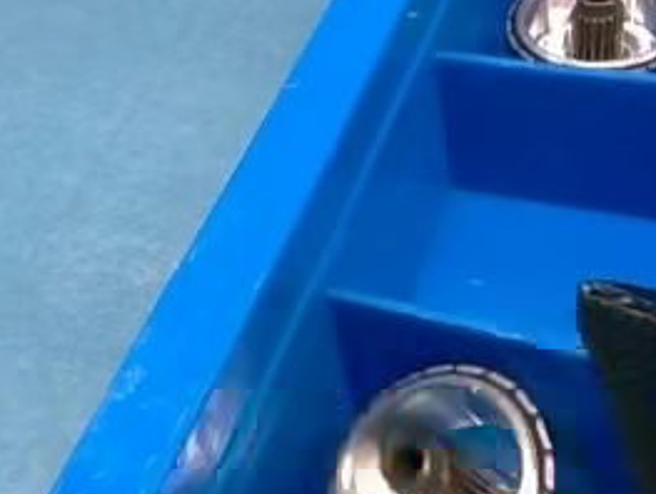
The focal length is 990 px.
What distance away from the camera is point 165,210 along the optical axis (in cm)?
23.4

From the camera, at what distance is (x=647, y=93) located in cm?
17.8

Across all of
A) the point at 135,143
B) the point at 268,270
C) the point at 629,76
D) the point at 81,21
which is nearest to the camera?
the point at 268,270

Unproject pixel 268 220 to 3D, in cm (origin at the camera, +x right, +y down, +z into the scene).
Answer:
(-0.9, -0.4, 14.1)

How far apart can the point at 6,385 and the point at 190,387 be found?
0.097 m

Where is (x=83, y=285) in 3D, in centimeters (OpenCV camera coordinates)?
(-5.6, 0.9, 22.2)

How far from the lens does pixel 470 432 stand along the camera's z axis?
5.84 inches

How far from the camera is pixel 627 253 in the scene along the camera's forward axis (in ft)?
0.636

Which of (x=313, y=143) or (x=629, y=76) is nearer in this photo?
(x=313, y=143)

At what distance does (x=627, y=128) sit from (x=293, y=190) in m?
0.072

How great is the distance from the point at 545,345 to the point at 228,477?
48 millimetres

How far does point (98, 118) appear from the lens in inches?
10.18

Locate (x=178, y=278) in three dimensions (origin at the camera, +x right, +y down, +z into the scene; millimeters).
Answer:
(-21, 4, 137)

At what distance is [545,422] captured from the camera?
0.485ft

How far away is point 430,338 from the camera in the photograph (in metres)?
0.153

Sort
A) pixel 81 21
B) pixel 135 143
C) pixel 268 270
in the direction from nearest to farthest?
1. pixel 268 270
2. pixel 135 143
3. pixel 81 21

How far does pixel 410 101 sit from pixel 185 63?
0.110 m

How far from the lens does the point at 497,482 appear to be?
145 millimetres

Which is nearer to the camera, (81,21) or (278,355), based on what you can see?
(278,355)

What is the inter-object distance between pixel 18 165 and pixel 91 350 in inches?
2.60

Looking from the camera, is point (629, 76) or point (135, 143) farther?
point (135, 143)

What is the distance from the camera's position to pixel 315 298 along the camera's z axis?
14.9 cm

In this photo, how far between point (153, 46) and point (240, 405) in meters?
0.165
